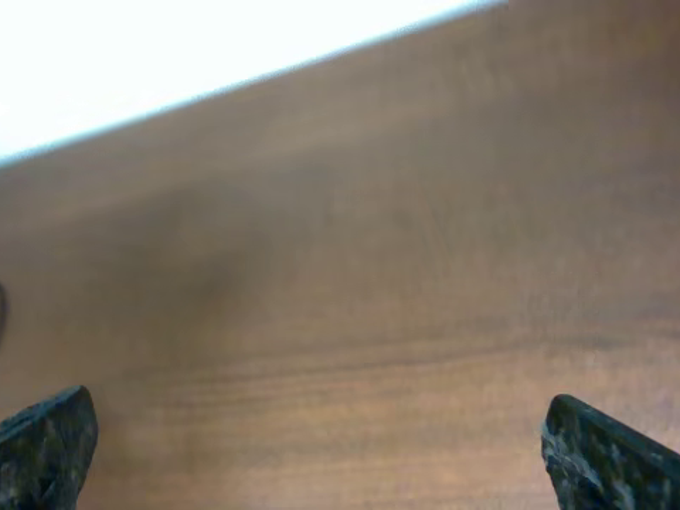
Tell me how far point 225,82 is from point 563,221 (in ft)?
1.492

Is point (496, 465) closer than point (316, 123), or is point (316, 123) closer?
point (496, 465)

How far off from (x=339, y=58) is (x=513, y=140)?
257 millimetres

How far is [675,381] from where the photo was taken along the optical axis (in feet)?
1.177

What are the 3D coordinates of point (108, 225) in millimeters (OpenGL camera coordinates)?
(-309, 39, -601)

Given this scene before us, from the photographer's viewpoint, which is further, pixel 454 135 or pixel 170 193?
pixel 170 193

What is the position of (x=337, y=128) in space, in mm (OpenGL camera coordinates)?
(-3, 153, -554)

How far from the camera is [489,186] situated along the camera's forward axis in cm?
46.8

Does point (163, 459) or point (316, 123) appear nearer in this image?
point (163, 459)

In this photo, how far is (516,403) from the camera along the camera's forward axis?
15.09 inches

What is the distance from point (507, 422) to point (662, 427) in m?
0.108

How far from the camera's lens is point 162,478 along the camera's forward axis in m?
0.441

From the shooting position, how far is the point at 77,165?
66.9 centimetres

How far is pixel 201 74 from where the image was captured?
0.602m

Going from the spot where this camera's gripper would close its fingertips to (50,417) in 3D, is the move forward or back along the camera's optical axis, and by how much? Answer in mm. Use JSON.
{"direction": "back", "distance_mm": 17}

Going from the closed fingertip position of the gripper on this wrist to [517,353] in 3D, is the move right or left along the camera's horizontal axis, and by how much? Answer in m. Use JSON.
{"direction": "right", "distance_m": 0.155}

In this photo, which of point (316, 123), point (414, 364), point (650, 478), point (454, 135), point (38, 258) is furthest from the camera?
point (38, 258)

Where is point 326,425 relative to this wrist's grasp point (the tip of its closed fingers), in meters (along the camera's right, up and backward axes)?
(-0.009, -0.121, -0.323)

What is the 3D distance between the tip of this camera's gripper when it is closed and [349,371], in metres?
0.345

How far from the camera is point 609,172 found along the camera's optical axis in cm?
43.9

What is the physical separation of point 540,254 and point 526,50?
251 mm

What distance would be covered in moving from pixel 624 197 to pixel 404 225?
201 mm

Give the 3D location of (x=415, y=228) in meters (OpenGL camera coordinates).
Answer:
(0.077, 0.027, -0.473)

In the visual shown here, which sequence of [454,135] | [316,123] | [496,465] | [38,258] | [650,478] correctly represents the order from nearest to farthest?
[650,478] → [496,465] → [454,135] → [316,123] → [38,258]

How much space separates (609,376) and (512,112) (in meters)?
0.279

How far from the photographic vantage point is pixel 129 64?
574 millimetres

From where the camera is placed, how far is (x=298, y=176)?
1.781 feet
